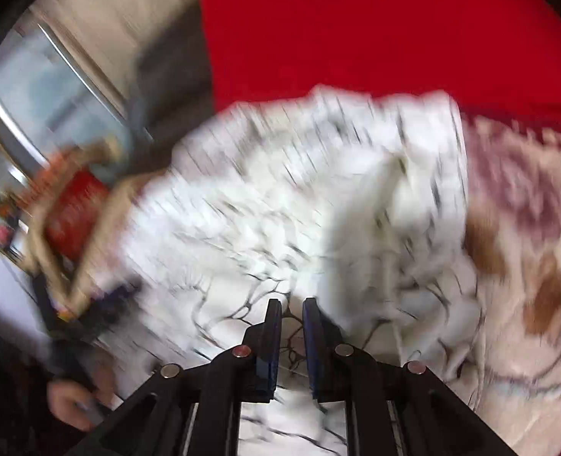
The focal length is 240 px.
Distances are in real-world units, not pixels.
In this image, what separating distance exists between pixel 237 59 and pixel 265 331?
0.499 metres

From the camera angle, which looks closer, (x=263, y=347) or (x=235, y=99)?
(x=263, y=347)

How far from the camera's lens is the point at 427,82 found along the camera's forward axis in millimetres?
238

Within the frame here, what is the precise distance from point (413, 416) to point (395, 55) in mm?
398

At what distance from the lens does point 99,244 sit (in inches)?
23.99

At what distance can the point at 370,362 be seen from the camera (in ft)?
0.218

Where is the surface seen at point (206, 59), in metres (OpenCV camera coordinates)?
(-0.180, -0.408, 0.437)

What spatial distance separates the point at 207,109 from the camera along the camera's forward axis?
48.6 cm

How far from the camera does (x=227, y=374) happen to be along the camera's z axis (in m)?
0.064

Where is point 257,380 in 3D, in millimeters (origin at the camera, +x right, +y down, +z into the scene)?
(-8, 52, 67)

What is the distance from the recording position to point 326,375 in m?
0.067

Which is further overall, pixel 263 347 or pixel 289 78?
pixel 289 78

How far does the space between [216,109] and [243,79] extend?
0.098m

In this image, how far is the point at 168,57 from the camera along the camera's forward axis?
1.664 ft

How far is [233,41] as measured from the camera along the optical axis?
376 mm

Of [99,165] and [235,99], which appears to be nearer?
[235,99]

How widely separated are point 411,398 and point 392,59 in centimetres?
39.0

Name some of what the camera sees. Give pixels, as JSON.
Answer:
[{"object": "blanket", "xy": [533, 261]}, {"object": "garment", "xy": [304, 203]}, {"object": "red cloth", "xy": [380, 31]}]
